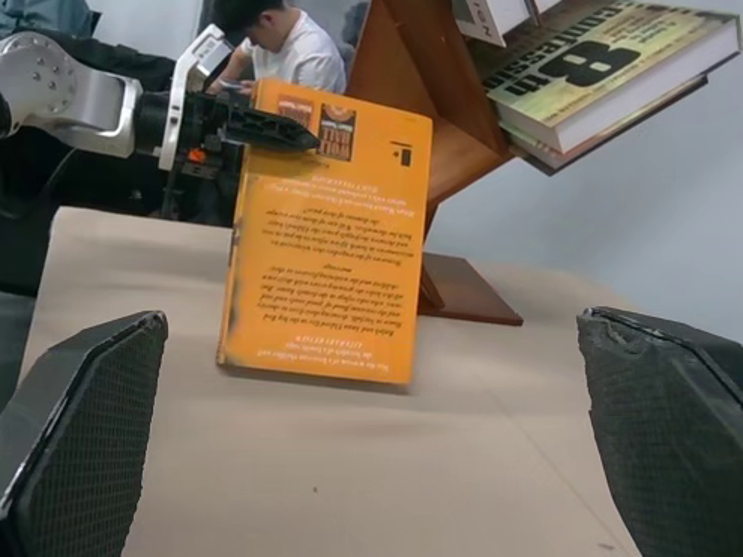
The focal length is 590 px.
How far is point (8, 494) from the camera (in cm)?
5.6
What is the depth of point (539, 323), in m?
0.676
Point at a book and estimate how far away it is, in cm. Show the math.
Location: (329, 219)
Endpoints: (313, 374), (342, 96)
Span in the image = √((342 - 313)² + (374 - 96)²) = 280 px
Actual span ≈ 24.2 cm
Distance from the camera = focal length × actual span / span in the image = 590 × 24.2 / 280 = 51.0 cm
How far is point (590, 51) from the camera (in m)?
0.510
